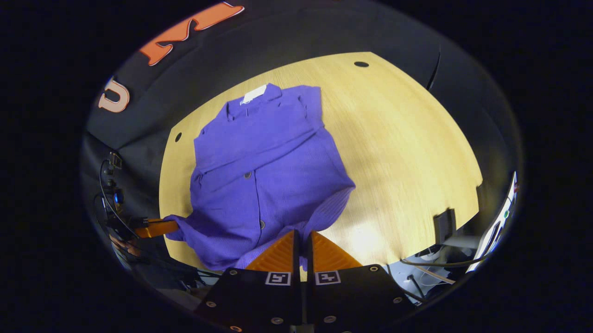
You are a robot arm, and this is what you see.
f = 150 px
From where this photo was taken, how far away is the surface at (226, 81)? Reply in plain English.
Close to 18.1 in.

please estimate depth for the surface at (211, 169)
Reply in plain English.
It's 13.2 in away.

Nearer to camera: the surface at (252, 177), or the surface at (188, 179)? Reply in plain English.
The surface at (252, 177).

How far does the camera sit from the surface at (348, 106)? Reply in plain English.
That's 12.4 in.

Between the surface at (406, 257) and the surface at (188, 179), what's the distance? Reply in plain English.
It comes to 24.8 in.

